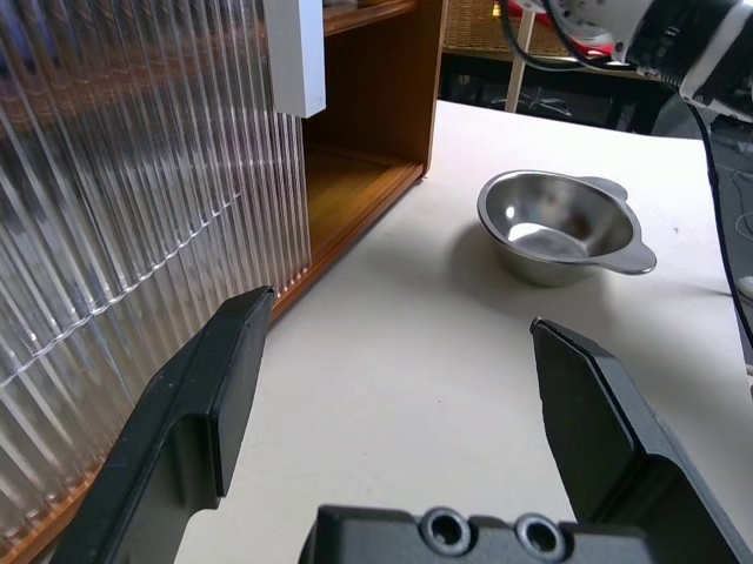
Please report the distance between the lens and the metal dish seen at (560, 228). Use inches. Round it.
15

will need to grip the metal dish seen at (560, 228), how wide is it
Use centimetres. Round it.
10

